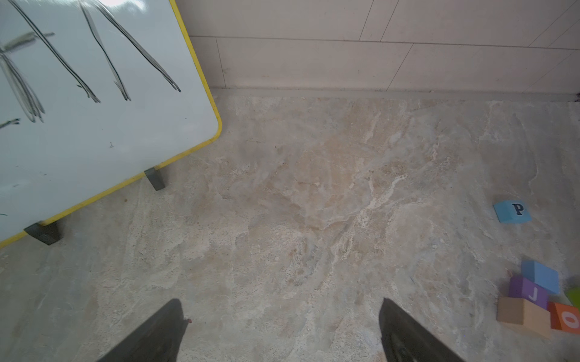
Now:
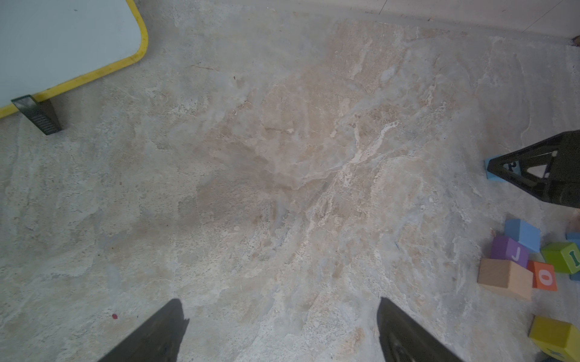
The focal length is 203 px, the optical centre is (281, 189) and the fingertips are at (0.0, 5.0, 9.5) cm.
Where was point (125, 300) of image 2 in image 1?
[197, 309]
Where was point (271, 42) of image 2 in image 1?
[302, 120]
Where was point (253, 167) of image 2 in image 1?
[289, 212]
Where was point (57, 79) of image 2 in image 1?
[167, 156]
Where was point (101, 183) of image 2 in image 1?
[186, 222]
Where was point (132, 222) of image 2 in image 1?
[204, 251]
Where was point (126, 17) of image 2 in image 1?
[212, 118]
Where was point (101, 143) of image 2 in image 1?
[187, 195]
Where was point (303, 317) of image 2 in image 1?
[331, 337]
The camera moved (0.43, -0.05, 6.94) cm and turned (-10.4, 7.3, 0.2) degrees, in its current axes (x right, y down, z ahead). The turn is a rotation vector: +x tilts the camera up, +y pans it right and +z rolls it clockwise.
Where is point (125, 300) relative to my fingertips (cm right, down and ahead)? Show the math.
In image 1: (197, 309)
Lens distortion: small
Without the rotation = (197, 309) rotated by (10.4, -7.3, -0.2) degrees = (174, 269)
Parallax in x = 174 - 125 = 49 px
Pixels from centre = 174 - 281 = -107 px
Depth = (focal length * move right - pixels from centre * move ahead) / parallax = (203 * 0.43 - (-107) * 6.94) / 49 = (87.29 - (-742.58)) / 49 = 829.87 / 49 = 16.9 cm
Right of the camera ~ -13.0 cm
Down from the camera ~ 8.6 cm
From the fingertips = (right, down, depth) - fingertips = (-13.0, 8.6, 16.9) - (0.0, 5.0, 9.5) = (-13.0, 3.6, 7.4) cm
Is that point where the fingertips would close? no
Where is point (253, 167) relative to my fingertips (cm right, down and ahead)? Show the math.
In image 1: (289, 212)
Lens distortion: small
Without the rotation = (289, 212) rotated by (10.4, -7.3, -0.2) degrees = (263, 175)
Parallax in x = 263 - 253 = 10 px
Pixels from centre = 263 - 281 = -18 px
Depth = (focal length * move right - pixels from centre * move ahead) / parallax = (203 * 0.43 - (-18) * 6.94) / 10 = (87.29 - (-124.92)) / 10 = 212.21 / 10 = 21.2 cm
Right of the camera = (x - centre x) * depth / focal length = (253 - 281) * 21.2 / 203 = -2.9 cm
Down from the camera = (y - centre y) * depth / focal length = (167 - 189) * 21.2 / 203 = -2.3 cm
From the fingertips = (right, down, depth) - fingertips = (-2.9, -2.3, 21.2) - (0.0, 5.0, 9.5) = (-2.9, -7.3, 11.7) cm
Is that point where the fingertips would close? no
